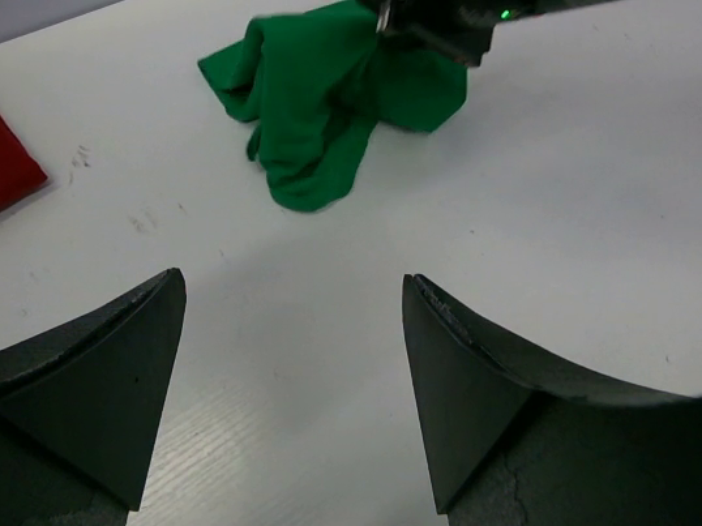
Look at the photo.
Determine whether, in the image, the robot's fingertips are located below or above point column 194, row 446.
Above
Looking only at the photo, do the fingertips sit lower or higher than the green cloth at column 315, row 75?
Lower
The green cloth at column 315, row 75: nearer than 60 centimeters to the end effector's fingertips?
Yes
